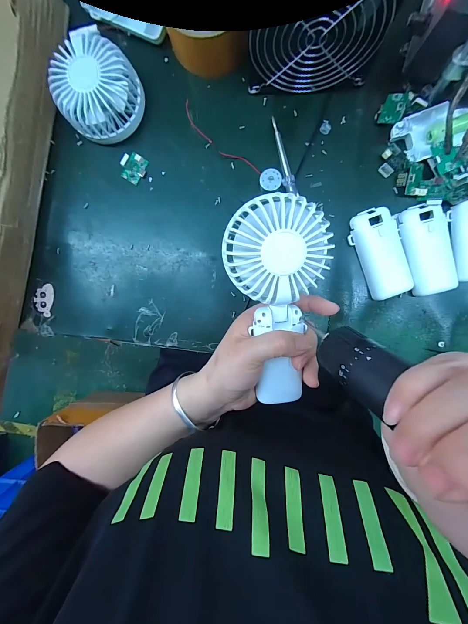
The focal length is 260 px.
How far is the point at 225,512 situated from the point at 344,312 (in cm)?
22.3

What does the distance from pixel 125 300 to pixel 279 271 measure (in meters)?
0.202

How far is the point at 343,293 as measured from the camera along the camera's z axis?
11.67 inches

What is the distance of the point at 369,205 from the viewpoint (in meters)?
0.284

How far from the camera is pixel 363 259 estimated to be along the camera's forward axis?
0.923ft

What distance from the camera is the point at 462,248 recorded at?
0.273m

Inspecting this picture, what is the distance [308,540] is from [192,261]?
268 mm

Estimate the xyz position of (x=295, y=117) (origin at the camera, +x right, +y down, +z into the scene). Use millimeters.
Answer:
(67, -214, 286)

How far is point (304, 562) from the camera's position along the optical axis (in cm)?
16.1

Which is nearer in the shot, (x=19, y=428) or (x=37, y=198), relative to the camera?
(x=37, y=198)

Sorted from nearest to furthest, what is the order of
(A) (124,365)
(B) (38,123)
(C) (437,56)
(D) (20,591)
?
1. (D) (20,591)
2. (C) (437,56)
3. (B) (38,123)
4. (A) (124,365)

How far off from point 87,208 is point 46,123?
0.097 meters

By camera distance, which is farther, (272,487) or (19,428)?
(19,428)

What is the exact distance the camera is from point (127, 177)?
11.84 inches

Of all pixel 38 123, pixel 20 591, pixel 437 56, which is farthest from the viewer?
pixel 38 123

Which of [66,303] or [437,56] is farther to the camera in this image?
[66,303]

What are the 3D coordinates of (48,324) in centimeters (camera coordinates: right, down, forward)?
(-23.2, 1.6, 32.5)

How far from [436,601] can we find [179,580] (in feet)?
0.474

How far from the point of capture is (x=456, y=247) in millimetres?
276

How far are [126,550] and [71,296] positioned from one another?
0.270 meters

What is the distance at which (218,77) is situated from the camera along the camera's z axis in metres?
0.290

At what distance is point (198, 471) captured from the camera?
7.71 inches

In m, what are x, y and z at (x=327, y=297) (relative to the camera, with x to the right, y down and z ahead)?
(0.107, -0.017, 0.298)
